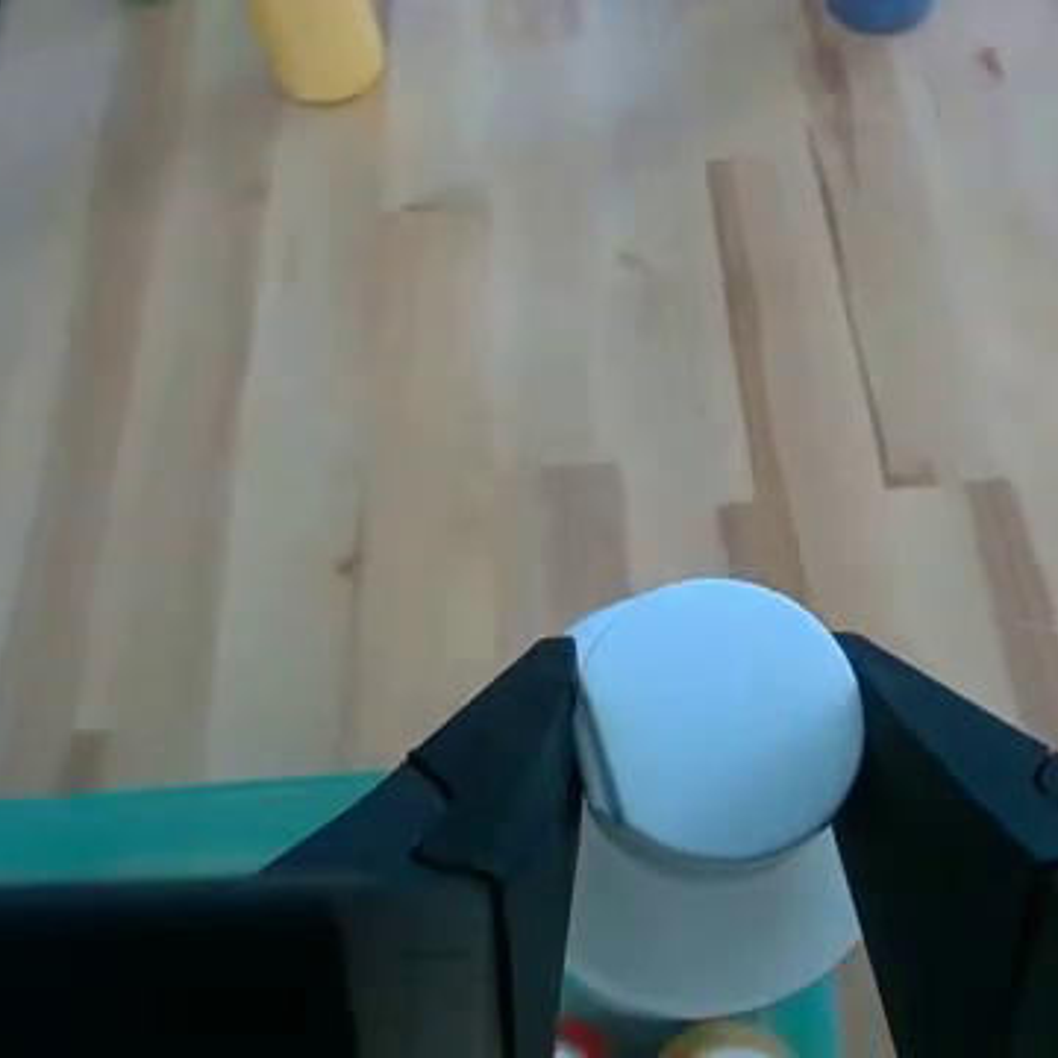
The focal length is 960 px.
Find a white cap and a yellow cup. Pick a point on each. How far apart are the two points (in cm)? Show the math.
White cap: at (715, 709), depth: about 9.4 cm
Yellow cup: at (304, 63), depth: about 38.9 cm
Difference across the image: about 25.0 cm
Depth difference = 38.9 - 9.4 = 29.5 cm
Distance = sqrt(difference across the image^2 + depth difference^2) = sqrt(25.0^2 + 29.5^2) = 38.7 cm
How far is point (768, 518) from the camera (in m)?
0.32
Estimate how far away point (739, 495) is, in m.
0.32
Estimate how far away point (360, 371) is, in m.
0.35
